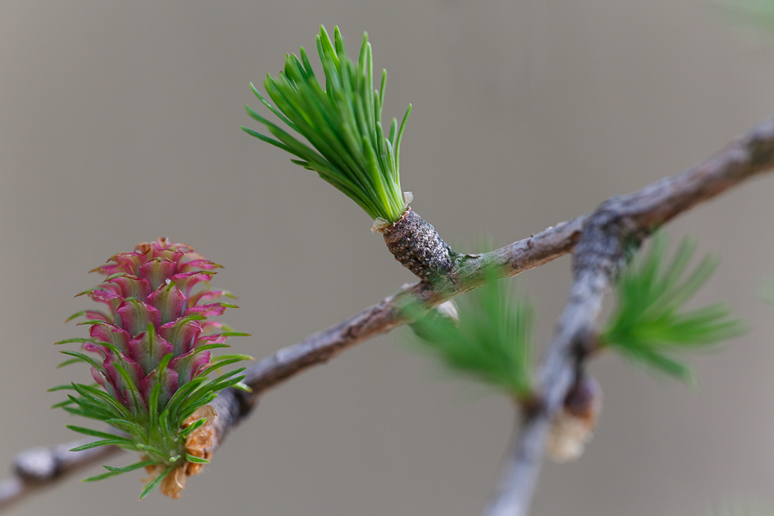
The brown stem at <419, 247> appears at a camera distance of 2.1 inches.
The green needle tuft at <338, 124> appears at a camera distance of 1.9 inches.
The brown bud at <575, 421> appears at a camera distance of 2.0 inches.
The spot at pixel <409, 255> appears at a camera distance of 2.1 inches.
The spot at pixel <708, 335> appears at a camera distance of 1.5 inches.
